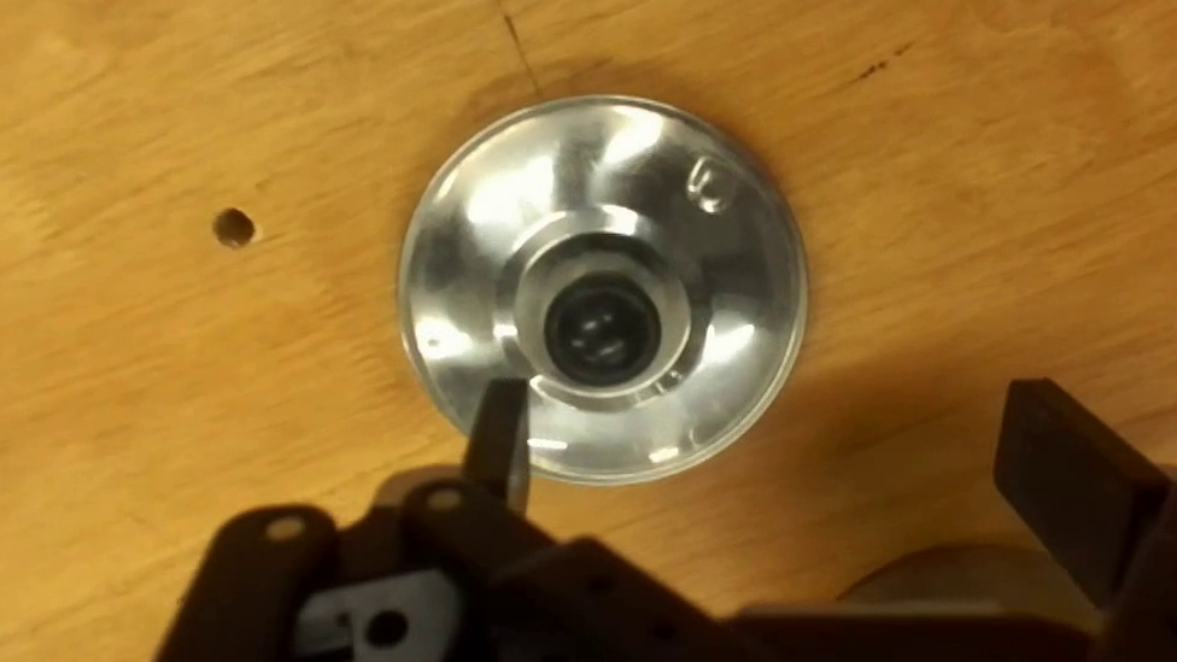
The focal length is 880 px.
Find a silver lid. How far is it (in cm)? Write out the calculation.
Pixel: (607, 274)
Edge pixels: (427, 190), (781, 384)
Apparent size = √((781 - 427)² + (384 - 190)²) = 404 px
Physical size ≈ 9.4 cm
Distance from the camera = focal length × physical size / apparent size = 880 × 9.4 / 404 = 20.5 cm
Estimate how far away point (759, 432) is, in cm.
22.6
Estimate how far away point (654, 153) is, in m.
0.192
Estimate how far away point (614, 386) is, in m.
0.203
